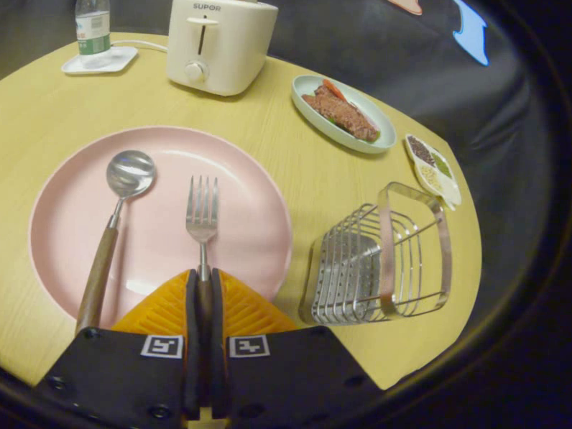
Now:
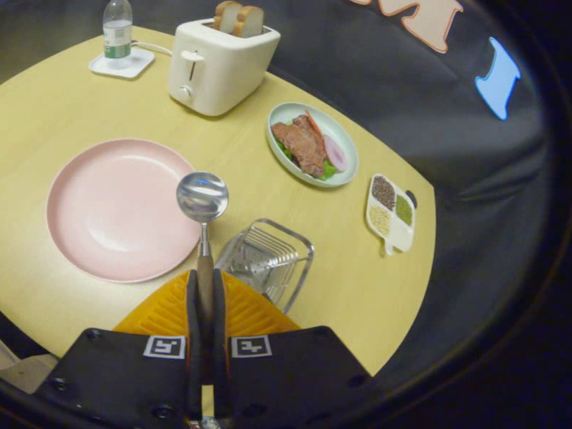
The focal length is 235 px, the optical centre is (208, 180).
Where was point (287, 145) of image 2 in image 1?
[327, 113]
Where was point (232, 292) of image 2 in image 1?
on the gripper
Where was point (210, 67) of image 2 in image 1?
[225, 32]
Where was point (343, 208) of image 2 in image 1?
[397, 171]
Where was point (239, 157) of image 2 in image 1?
[280, 135]
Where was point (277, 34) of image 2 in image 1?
[274, 7]
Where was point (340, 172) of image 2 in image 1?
[382, 136]
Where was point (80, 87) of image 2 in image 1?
[57, 90]
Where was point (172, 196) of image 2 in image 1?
[223, 191]
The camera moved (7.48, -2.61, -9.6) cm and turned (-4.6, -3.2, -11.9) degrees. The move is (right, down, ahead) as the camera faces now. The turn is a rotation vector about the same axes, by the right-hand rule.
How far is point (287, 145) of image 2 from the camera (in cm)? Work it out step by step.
In image 1: (327, 113)
Lens distortion: too large to triangulate
Estimated depth ≈ 37.5 cm
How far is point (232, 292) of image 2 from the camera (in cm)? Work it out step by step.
In image 1: it moves with the camera, so can't triangulate
Estimated depth ≈ 11.3 cm
